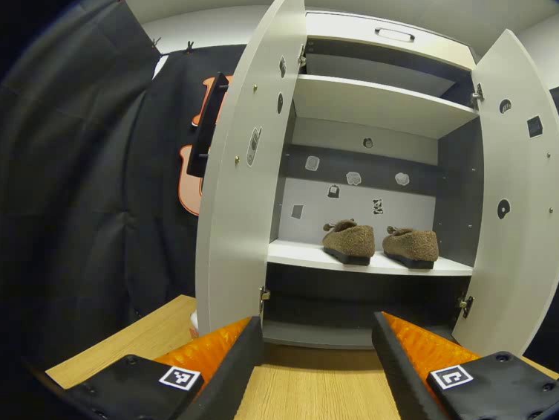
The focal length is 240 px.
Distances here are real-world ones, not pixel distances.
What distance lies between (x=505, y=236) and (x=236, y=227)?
491 mm

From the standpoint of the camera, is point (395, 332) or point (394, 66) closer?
point (395, 332)

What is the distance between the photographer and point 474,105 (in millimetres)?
413

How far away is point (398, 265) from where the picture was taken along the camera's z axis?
0.458 meters

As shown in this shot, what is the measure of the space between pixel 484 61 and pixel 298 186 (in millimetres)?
721

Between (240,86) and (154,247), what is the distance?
39.82 inches

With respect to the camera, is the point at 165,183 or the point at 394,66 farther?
the point at 165,183

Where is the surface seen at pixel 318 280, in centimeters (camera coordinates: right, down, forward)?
(12.4, 26.9, 75.6)

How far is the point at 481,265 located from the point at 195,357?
1.856 feet

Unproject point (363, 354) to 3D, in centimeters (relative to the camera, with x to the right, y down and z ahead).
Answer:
(23.9, 51.1, 57.7)

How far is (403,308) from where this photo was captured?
660 mm

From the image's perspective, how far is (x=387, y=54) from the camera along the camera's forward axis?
18.38 inches

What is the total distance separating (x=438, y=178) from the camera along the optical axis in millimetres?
659

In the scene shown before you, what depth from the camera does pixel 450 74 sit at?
44.8 cm

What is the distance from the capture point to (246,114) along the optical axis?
0.244 m

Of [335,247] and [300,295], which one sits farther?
[300,295]

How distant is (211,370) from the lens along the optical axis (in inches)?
3.23
